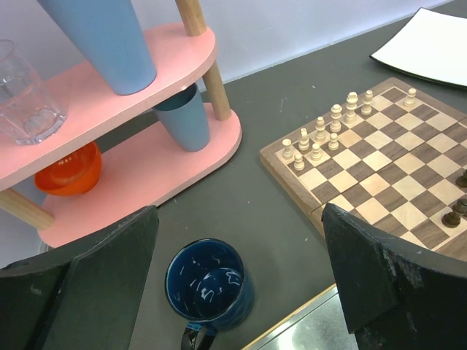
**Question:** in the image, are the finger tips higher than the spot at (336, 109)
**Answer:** No.

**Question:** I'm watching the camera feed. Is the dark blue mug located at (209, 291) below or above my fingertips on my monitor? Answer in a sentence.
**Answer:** In the photo, the dark blue mug located at (209, 291) is below the fingertips.

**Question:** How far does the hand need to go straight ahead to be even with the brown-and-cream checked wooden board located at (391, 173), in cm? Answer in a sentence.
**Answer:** Depth-wise, along the approach, the brown-and-cream checked wooden board located at (391, 173) lies in front of the fingers by 17.8cm.

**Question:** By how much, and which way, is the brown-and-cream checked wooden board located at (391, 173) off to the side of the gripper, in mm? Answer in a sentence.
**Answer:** The sideways correction needed to align the end effector with the brown-and-cream checked wooden board located at (391, 173) is 212mm to the right.

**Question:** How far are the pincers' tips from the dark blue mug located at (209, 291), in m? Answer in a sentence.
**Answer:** The gap from the gripper tips to the dark blue mug located at (209, 291) is around 0.259m.

